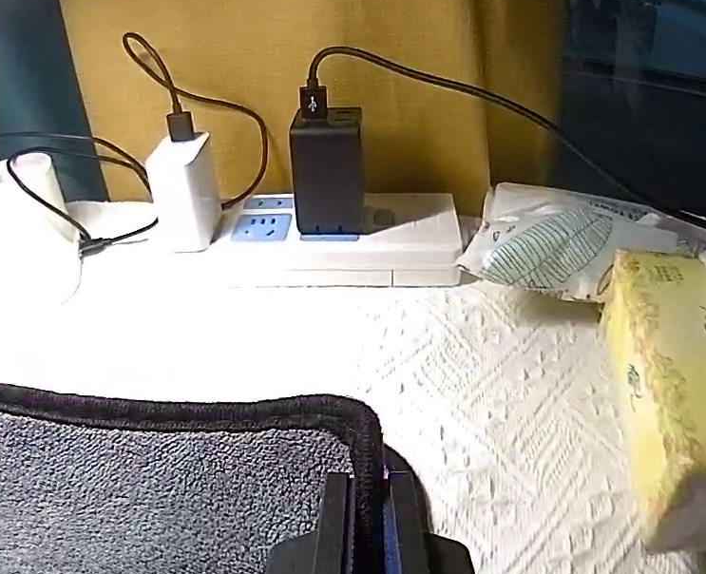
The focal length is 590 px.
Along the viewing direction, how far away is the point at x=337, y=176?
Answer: about 32.4 cm
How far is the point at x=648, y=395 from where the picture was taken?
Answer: about 18.6 cm
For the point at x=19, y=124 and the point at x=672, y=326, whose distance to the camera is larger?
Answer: the point at x=19, y=124
